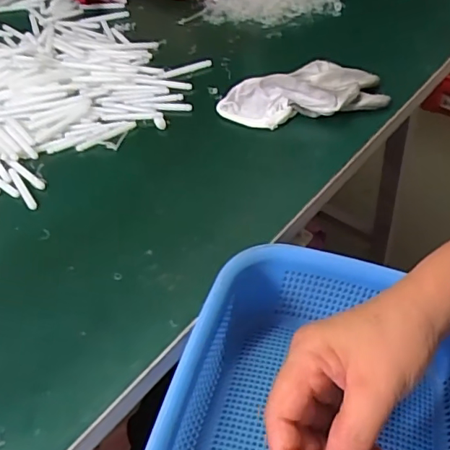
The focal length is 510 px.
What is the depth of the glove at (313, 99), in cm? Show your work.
Opposite edges: (216, 111), (379, 77)
Actual size ≈ 15.8 cm
Size in pixels = √((379 - 216)² + (111 - 77)²) = 167 px
Distance from the camera = focal length × actual size / size in pixels = 510 × 15.8 / 167 = 48.3 cm
